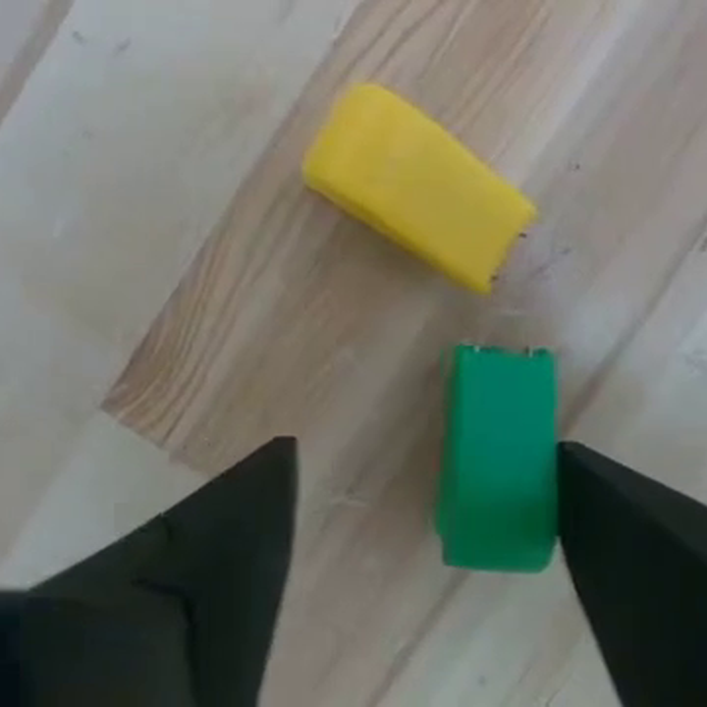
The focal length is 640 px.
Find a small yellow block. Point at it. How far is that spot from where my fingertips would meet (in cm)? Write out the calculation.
Where the fingertips would meet: pixel (428, 464), depth: about 10.9 cm
Small yellow block: pixel (389, 165), depth: about 10.1 cm
Forward = object depth - fingertip depth = 10.1 - 10.9 = -0.8 cm
Right of the fingertips: about -0.7 cm
Down from the fingertips: about -4.9 cm
Total distance = sqrt(forward^2 + right^2 + down^2) = sqrt((-0.8)^2 + (-0.7)^2 + (-4.9)^2) = 5.0 cm
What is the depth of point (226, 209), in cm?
12.0
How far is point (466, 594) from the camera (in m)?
0.127
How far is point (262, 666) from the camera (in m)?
0.087
